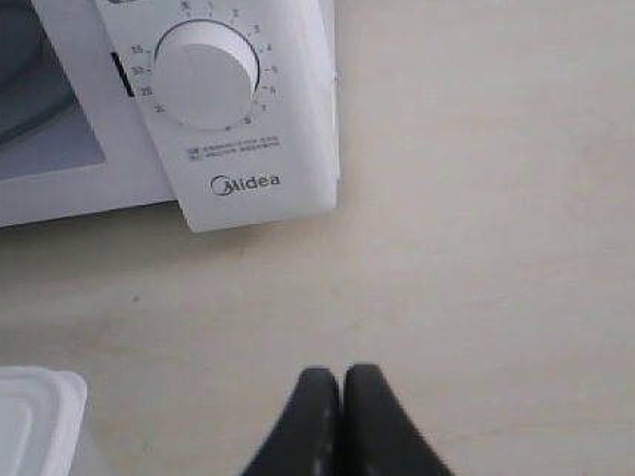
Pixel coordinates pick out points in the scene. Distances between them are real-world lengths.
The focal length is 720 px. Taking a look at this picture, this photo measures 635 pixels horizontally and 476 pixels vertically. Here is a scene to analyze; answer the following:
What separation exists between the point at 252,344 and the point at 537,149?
0.649ft

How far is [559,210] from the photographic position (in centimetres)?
37.1

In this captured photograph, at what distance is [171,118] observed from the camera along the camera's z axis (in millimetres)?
326

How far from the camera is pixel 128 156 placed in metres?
0.392

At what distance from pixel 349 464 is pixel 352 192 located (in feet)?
1.072

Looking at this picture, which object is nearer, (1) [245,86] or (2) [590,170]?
(1) [245,86]

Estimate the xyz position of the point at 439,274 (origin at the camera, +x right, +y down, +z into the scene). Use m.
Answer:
(0.060, 0.018, 0.353)

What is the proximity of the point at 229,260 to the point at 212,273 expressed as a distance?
1.2 centimetres

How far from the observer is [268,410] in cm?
31.4

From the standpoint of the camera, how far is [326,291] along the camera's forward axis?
361 mm

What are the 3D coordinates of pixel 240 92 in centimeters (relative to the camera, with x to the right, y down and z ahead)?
(-3.3, -6.3, 31.4)

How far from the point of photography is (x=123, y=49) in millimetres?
317

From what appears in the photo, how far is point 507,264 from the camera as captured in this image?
0.349 m

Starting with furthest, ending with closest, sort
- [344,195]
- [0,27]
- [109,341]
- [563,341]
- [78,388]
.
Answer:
[0,27] > [344,195] > [109,341] > [563,341] > [78,388]

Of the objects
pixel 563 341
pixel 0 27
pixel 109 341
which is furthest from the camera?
pixel 0 27

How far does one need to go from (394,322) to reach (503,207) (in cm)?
9.5

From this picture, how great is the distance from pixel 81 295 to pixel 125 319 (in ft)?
0.123

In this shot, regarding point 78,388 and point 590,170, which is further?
point 590,170

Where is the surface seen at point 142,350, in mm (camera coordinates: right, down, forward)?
(-85, 54, 358)

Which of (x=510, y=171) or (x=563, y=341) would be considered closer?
(x=563, y=341)

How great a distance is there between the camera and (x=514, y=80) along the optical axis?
473mm

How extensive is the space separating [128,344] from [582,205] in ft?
0.785

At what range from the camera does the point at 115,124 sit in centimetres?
37.8
